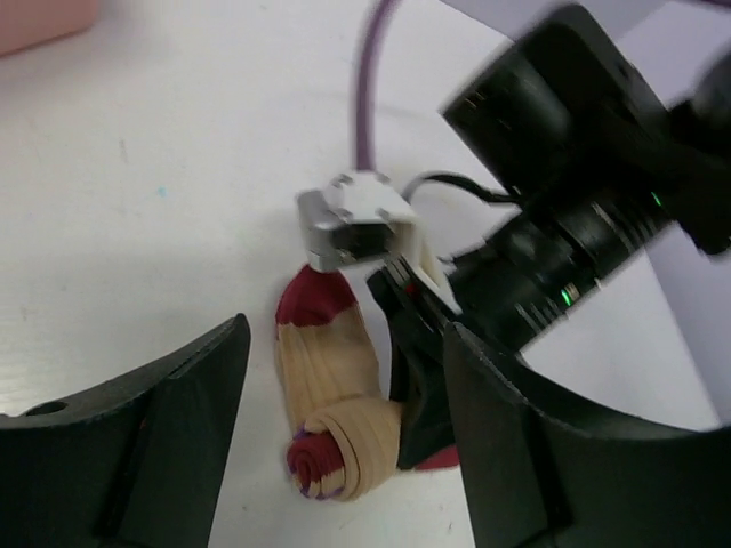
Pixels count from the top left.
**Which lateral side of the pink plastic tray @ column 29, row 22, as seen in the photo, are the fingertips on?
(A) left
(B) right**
B

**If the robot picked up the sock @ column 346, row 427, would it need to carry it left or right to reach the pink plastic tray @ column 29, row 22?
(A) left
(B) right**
A

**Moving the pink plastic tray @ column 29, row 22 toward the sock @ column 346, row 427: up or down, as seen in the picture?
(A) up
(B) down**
B

